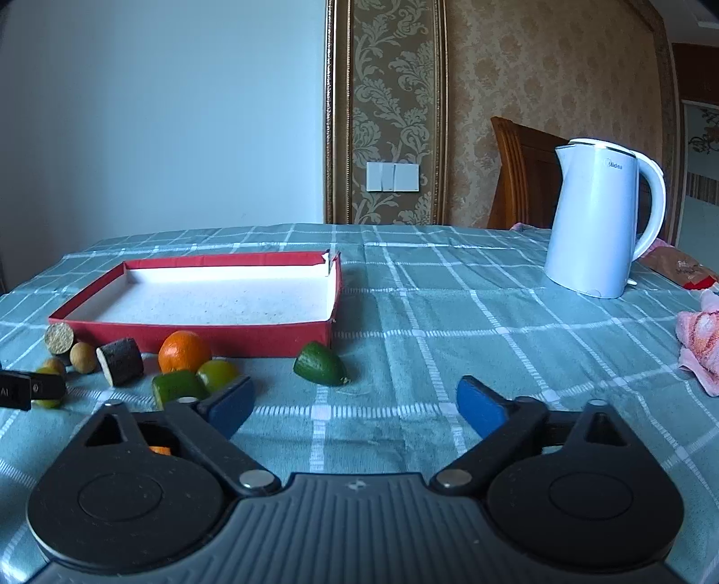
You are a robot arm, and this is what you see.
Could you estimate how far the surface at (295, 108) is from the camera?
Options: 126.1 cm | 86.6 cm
86.6 cm
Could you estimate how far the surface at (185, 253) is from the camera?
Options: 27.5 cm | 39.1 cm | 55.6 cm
55.6 cm
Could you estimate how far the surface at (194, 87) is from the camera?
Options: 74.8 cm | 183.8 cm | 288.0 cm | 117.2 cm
74.8 cm
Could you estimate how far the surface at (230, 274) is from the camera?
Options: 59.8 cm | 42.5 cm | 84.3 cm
42.5 cm
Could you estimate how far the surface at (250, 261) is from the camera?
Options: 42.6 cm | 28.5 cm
42.6 cm
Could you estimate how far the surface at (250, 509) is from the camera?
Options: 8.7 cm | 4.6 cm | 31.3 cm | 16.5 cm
4.6 cm
